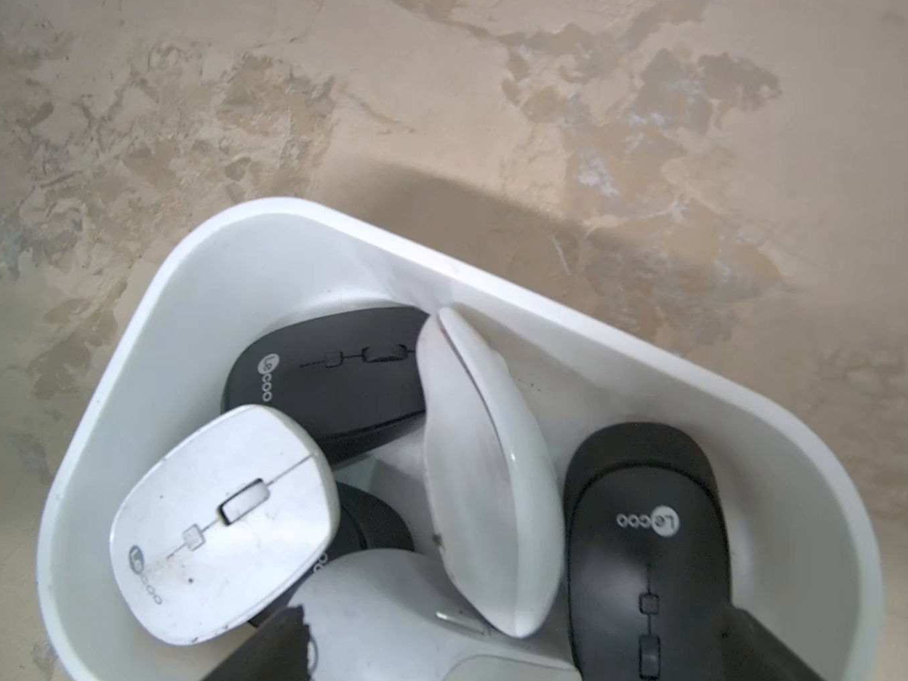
Query: Does the box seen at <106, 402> sit on the left-hand side of the gripper in this picture? Answer in JSON.
Result: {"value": true}
Query: Operator check: the white mouse seen at <223, 534> left or right of TCP? Answer in JSON.
Result: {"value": "left"}
Query: Suppose you drive the end effector forward by 3 inches. Would you still come up short of the white mouse seen at <223, 534>? Answer in JSON.
Result: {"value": false}
Query: What's the vertical misalignment between the gripper heading and the box, seen in the wrist cam in inches? Answer in JSON. Positive means down.
Result: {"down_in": -0.3}
Query: Is the gripper currently to the right of the pale grey mouse seen at <432, 679>, so that it must move left? Answer in JSON.
Result: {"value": true}
Query: Measure how far the black mouse seen at <647, 568> is from the gripper's fingertips. (Unit: inches) Answer in JSON.
Result: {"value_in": 3.1}
Query: fingertips to the box, forward component along the approach axis only in inches? Answer in JSON.
Result: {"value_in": 3.2}
Query: As viewed from the wrist camera, by how much is the pale grey mouse seen at <432, 679> above or below the gripper's line in inches? Answer in JSON. Use signs: + is down.
Result: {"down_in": 2.1}
